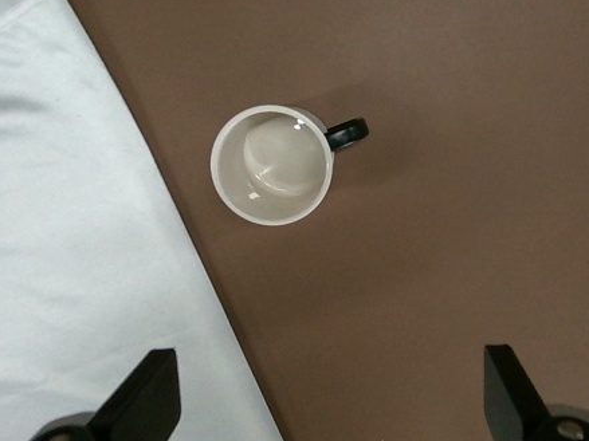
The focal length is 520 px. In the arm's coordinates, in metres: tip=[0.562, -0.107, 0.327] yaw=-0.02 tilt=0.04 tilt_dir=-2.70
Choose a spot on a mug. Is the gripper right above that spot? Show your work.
Mug: at (273, 150)
Going straight down, the gripper lands at: (364, 181)
Gap right in the image ≈ -0.086 m
Gap up in the image ≈ 0.030 m
Image right, in the arm's axes = (cos(yaw), sin(yaw)) = (cos(-0.02), sin(-0.02)) = (1.000, -0.020)
Image up, in the arm's axes = (-sin(yaw), cos(yaw)) = (0.020, 1.000)
Move = gap right · image right + gap up · image up = -0.086 · (1.000, -0.020) + 0.030 · (0.020, 1.000) = (-0.085, 0.032) m
Goal = tip + move = (0.562, -0.107) + (-0.085, 0.032) = (0.477, -0.075) m
Length of the move = √((-0.085)² + 0.032²) = 0.091 m
Lined up (within 0.02 m)? 0.091 ≥ 0.02, so no
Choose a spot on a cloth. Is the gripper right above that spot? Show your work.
Cloth: at (70, 271)
Going straight down, the gripper lands at: (364, 181)
Gap right in the image ≈ -0.289 m
Gap up in the image ≈ -0.087 m
Image right, in the arm's axes = (cos(yaw), sin(yaw)) = (cos(-0.02), sin(-0.02)) = (1.000, -0.020)
Image up, in the arm's axes = (-sin(yaw), cos(yaw)) = (0.020, 1.000)
Move = gap right · image right + gap up · image up = -0.289 · (1.000, -0.020) + (-0.087) · (0.020, 1.000) = (-0.291, -0.081) m
Goal = tip + move = (0.562, -0.107) + (-0.291, -0.081) = (0.271, -0.188) m
Length of the move = √((-0.291)² + (-0.081)²) = 0.302 m
Lined up (within 0.02 m)? 0.302 ≥ 0.02, so no
